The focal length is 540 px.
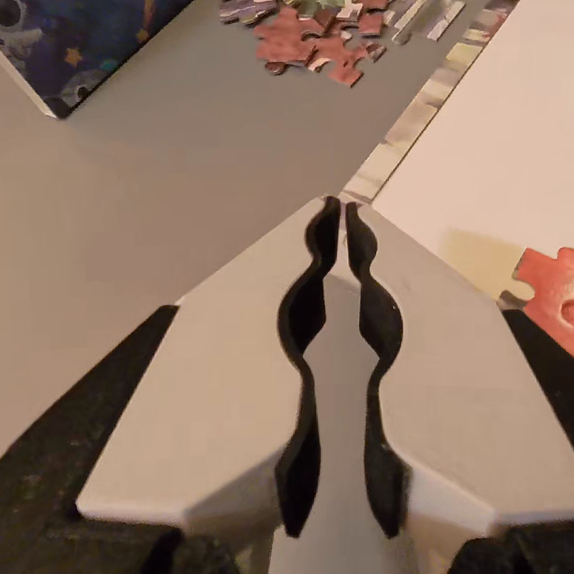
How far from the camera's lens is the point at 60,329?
219 mm

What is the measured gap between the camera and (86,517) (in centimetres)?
6.9

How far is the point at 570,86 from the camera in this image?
22.3 centimetres

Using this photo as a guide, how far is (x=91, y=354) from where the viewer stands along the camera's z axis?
0.694ft

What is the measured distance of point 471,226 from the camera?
0.20m

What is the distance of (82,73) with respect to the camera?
0.903 ft

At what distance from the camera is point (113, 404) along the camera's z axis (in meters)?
0.08
